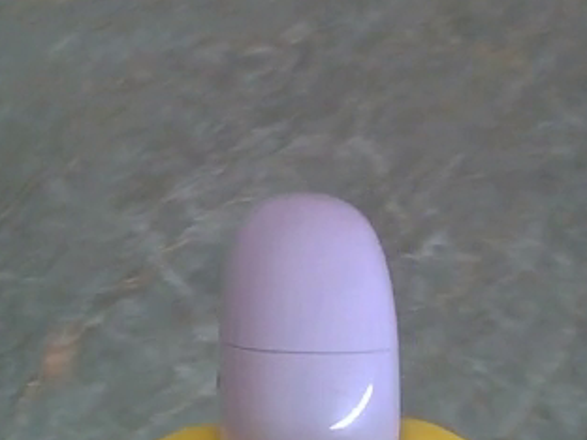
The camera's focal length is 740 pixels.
- Check which of the spot at (512,57) and the spot at (55,59) is farther from the camera.
1: the spot at (512,57)
2: the spot at (55,59)
- 1
- Check which of the spot at (12,78) and the spot at (76,386) is farther from the camera.
1: the spot at (12,78)
2: the spot at (76,386)
- 1
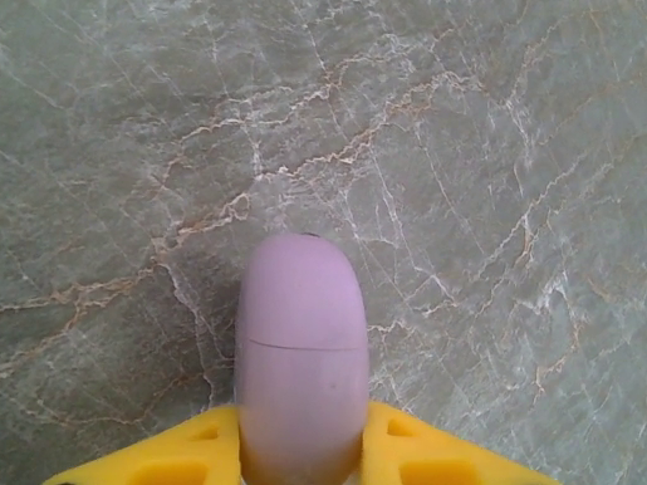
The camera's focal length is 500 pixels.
- Check which of the spot at (89,388) and the spot at (349,358) is farther from the camera.
1: the spot at (89,388)
2: the spot at (349,358)
- 1
- Check which of the spot at (219,189) and the spot at (460,435) is farther from the camera.
1: the spot at (219,189)
2: the spot at (460,435)
- 2
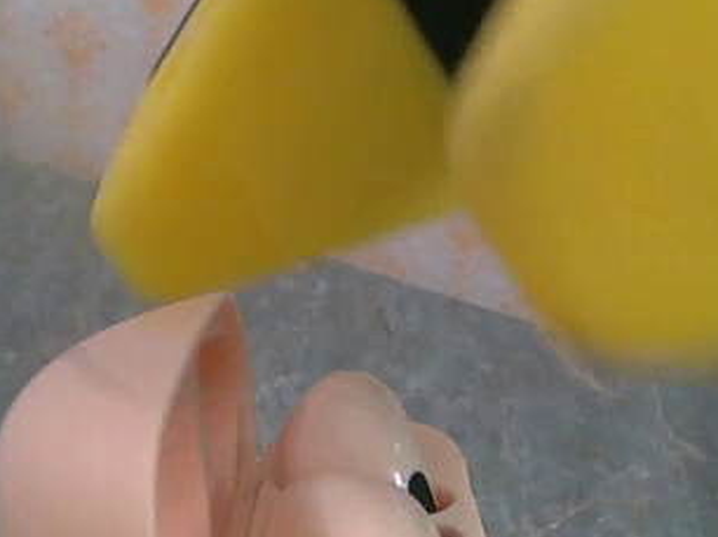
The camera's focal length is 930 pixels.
- Check which of the spot at (221,310) and the spot at (630,378) is farther from the camera.
1: the spot at (630,378)
2: the spot at (221,310)
- 1
- Check which of the spot at (29,228) and the spot at (294,235) is farther from the camera.
1: the spot at (29,228)
2: the spot at (294,235)
- 1
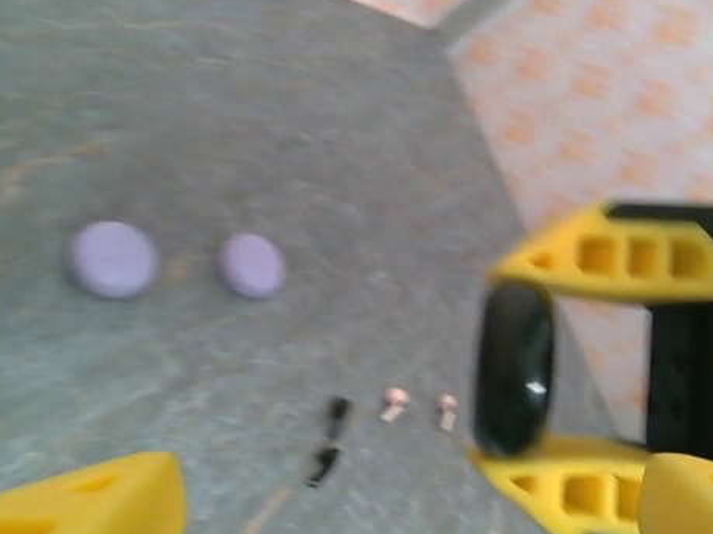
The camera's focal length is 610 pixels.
- Check which of the spot at (448,123) and the spot at (58,267) is farther from the camera.
1: the spot at (58,267)
2: the spot at (448,123)
- 2
- Check which of the spot at (16,530) and the spot at (510,89) is farther from the camera.
1: the spot at (510,89)
2: the spot at (16,530)
- 1
